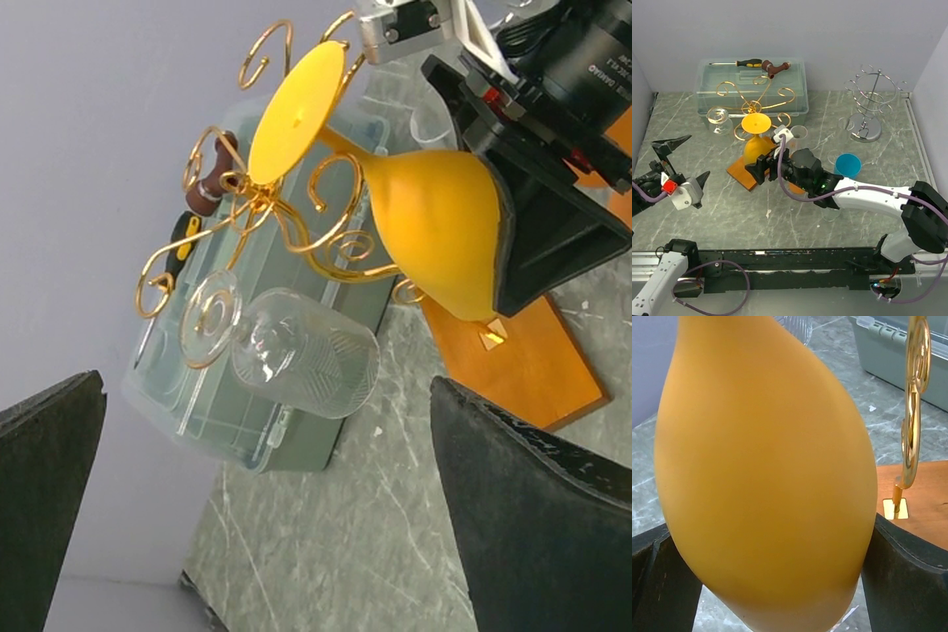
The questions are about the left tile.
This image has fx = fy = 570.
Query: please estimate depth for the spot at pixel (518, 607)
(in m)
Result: 0.093 meters.
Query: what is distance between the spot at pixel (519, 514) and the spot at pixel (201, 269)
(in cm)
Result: 57.1 centimeters.
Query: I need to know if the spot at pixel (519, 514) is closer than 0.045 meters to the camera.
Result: No.
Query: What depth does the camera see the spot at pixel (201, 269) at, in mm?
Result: 634 millimeters.
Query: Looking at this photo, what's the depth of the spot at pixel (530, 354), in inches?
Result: 20.9 inches.
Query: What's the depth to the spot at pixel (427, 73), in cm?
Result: 32.5 centimeters.
